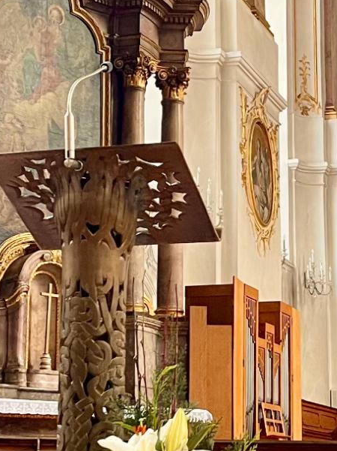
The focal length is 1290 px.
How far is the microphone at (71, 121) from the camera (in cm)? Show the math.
Edges: (104, 61), (67, 168)
Real size parallel to the image plane ~ 35.5 cm
Apparent size = sqrt((104 - 67)**2 + (168 - 61)**2) = 113 px
Distance from the camera = focal length * real size / apparent size = 1290 * 35.5 / 113 = 405.3 cm
